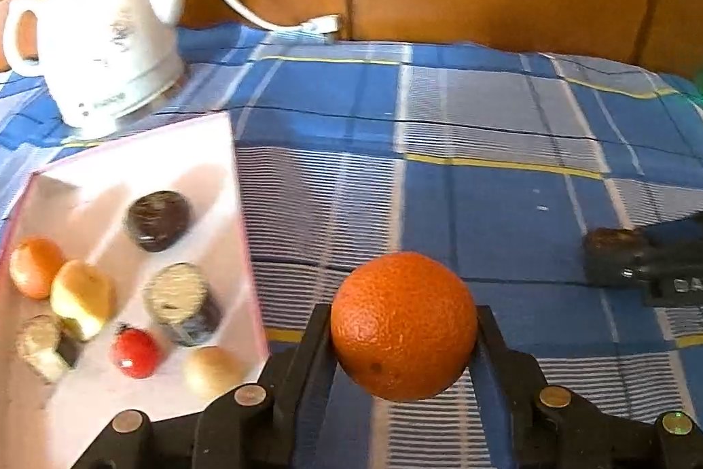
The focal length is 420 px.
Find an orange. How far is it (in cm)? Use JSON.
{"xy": [405, 322], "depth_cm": 9.4}
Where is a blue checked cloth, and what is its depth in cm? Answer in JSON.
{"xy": [480, 160], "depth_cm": 32.2}
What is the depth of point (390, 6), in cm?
46.6
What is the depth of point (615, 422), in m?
0.07
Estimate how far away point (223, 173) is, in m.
0.28
